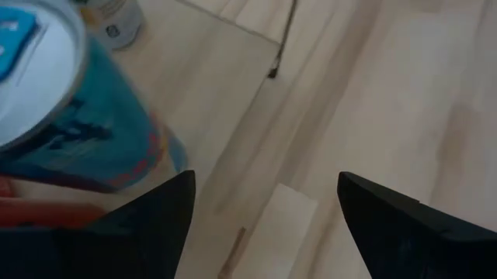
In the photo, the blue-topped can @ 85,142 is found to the left of the gripper.
